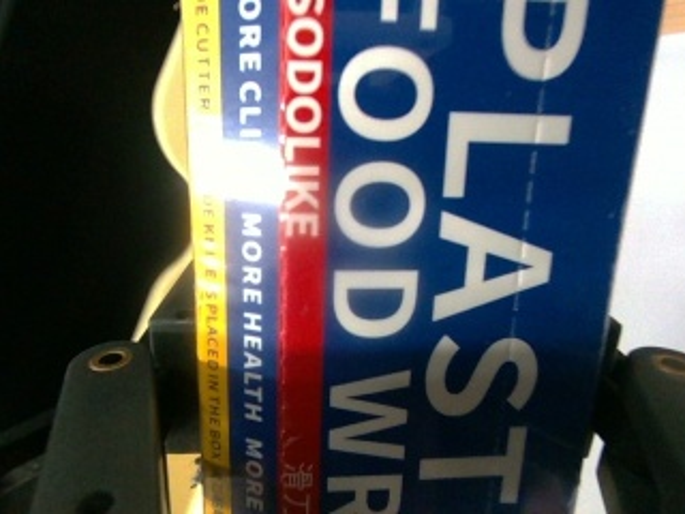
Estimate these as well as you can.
the point at <656, 333> z distance from camera: 244 mm.
camera range to the box seen at <461, 258>: 64 mm.
the point at <247, 418> observed depth: 69 mm.
the point at <448, 450> depth (from camera): 71 mm.
depth at the point at <546, 380>: 70 mm.
the point at <133, 225> rearward offset from the point at <277, 195>: 784 mm.
distance from camera to the point at <67, 65>: 763 mm.
